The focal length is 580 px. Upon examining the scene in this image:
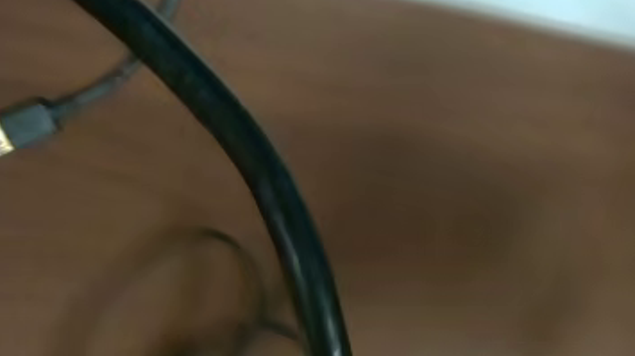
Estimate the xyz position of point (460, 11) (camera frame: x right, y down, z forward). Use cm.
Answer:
(14.9, -17.2, 59.8)

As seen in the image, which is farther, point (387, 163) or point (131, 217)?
point (387, 163)

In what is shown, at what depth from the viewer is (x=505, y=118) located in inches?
22.65

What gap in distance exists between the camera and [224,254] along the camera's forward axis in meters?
0.470

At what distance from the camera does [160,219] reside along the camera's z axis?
0.466 metres

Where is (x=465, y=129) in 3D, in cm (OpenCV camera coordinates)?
(14.5, -4.7, 56.0)

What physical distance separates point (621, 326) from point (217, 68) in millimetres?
453

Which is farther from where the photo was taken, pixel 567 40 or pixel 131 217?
pixel 567 40

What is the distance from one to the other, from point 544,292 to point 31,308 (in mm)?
434

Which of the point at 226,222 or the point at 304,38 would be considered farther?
the point at 304,38

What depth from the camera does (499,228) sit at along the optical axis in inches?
21.23

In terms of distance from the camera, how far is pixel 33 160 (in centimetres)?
45.5

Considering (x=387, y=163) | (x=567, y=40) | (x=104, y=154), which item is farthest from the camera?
(x=567, y=40)

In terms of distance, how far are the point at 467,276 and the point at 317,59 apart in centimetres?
24.1

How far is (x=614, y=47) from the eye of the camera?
0.640 meters

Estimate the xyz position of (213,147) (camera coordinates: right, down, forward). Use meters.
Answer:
(-0.085, -0.025, 0.493)

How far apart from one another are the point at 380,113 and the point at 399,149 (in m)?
0.038

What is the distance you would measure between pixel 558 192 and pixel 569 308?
4.53 inches

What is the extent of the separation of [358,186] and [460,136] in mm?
119

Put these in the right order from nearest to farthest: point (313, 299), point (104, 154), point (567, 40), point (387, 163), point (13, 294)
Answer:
1. point (313, 299)
2. point (13, 294)
3. point (104, 154)
4. point (387, 163)
5. point (567, 40)

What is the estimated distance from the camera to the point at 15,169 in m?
0.450

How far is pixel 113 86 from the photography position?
484 mm

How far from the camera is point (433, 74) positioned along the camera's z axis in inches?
22.37
